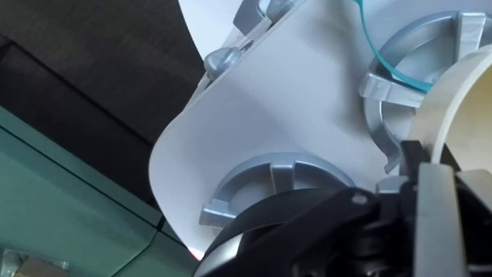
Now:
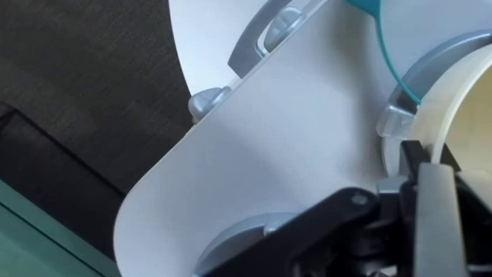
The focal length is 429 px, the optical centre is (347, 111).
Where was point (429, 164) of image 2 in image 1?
on the gripper
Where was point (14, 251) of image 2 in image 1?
[27, 176]
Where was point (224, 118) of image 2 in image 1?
[236, 77]
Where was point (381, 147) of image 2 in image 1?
[363, 105]
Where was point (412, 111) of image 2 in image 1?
[387, 78]
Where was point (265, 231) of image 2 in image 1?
[271, 167]
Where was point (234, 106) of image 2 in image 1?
[244, 67]
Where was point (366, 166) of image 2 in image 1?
[351, 117]
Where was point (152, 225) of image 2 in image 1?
[179, 160]
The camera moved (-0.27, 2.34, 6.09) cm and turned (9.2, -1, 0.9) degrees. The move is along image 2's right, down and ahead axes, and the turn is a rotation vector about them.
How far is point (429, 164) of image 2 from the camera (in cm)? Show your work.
Match in image 1: it moves with the camera, so can't triangulate
Depth ≈ 13.8 cm
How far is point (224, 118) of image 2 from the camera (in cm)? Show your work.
Match in image 1: (236, 77)
Lens distortion: small
Corrected for the turn = (236, 77) rotated by (-9.2, 1, -0.9) degrees = (244, 148)
Disparity in y = 148 − 118 = 30 px
Pixels from centre = 148 − 111 = 37 px
Depth = (focal length × move down − pixels from centre × move ahead) / disparity = (429 × 2.34 − 37 × 6.09) / 30 = (1003.86 − 225.33) / 30 = 778.53 / 30 = 26.0 cm
